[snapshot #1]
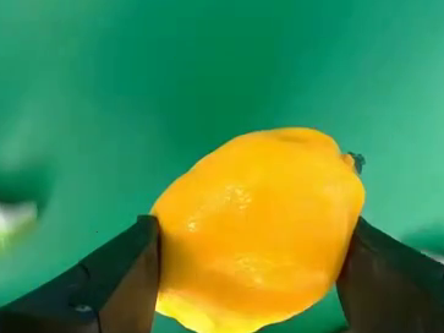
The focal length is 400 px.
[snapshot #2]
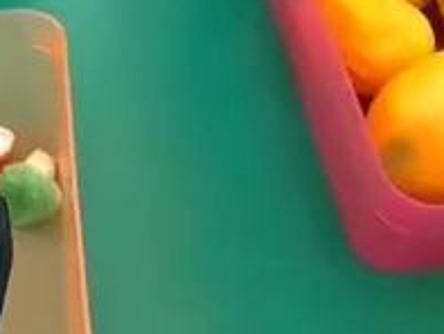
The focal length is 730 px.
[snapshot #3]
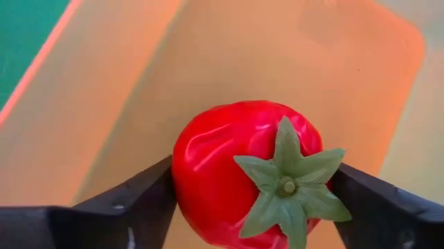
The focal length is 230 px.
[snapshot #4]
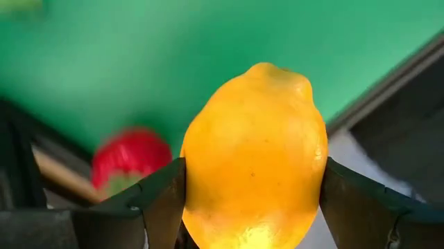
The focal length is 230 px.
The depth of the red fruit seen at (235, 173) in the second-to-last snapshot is 0.079 meters.
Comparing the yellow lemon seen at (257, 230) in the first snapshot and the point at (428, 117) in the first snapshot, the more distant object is the point at (428, 117) in the first snapshot.
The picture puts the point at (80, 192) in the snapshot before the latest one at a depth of 0.120 meters.
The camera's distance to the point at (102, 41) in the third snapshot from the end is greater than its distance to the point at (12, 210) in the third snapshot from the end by 0.084 meters.
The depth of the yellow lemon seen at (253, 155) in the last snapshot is 0.084 meters.
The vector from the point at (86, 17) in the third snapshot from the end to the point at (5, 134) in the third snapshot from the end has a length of 0.104 meters.
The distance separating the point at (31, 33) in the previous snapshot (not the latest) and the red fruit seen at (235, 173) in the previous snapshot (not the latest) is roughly 0.134 meters.
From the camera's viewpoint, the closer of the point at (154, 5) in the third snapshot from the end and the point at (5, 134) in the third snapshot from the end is the point at (5, 134) in the third snapshot from the end.
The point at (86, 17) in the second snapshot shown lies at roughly 0.410 meters from the camera.
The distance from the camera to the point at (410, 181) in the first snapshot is 0.180 meters.
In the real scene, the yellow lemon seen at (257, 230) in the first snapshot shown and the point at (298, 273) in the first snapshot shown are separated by 0.013 meters, point to point.
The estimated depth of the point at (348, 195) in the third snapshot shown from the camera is 0.076 meters.
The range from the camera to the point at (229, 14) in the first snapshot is 0.135 meters.
